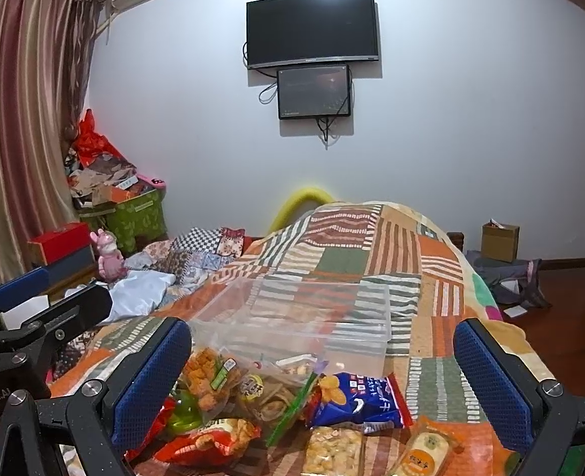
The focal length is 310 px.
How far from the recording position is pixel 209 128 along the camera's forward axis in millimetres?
1785

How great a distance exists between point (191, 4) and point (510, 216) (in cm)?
244.6

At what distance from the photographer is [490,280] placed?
1361mm

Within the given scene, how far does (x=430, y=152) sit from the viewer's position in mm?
1580

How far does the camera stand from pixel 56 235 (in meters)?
0.991

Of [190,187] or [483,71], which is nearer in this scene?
[483,71]

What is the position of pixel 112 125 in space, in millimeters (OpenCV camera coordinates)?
(-1329, -805, 1894)

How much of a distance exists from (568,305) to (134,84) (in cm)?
308.3

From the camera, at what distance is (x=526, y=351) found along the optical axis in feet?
1.168

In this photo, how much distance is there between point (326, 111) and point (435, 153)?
0.648 metres

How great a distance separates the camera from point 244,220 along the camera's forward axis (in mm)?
1937

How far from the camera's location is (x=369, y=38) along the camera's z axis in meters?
1.379

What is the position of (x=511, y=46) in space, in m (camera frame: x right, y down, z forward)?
(1.256, -1.139, 1.240)

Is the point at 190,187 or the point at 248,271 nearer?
the point at 248,271

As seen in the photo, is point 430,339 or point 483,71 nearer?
point 430,339

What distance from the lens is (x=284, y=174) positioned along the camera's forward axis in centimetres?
179.2

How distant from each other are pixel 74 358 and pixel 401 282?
0.859 meters

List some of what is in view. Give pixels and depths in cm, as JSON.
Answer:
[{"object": "blue packet", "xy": [361, 400], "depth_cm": 27.3}, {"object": "small yellow packet", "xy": [419, 461], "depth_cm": 19.9}]
